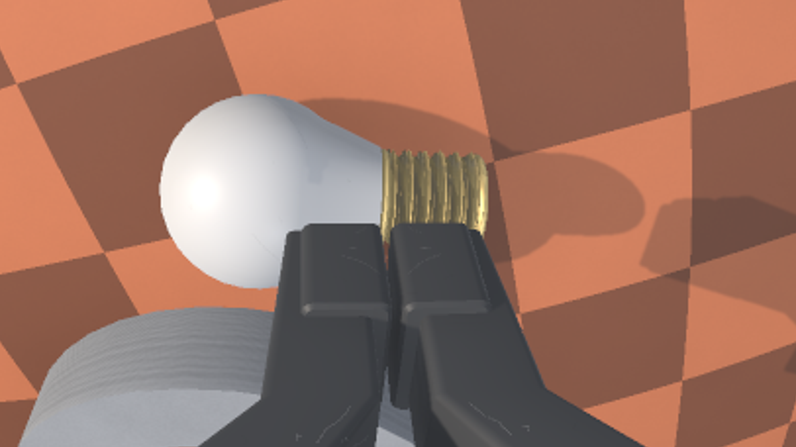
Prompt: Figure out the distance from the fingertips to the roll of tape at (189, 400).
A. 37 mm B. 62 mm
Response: B. 62 mm

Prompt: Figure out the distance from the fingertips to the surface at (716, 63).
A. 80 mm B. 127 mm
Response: A. 80 mm

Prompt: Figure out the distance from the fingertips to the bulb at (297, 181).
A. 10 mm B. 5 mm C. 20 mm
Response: C. 20 mm

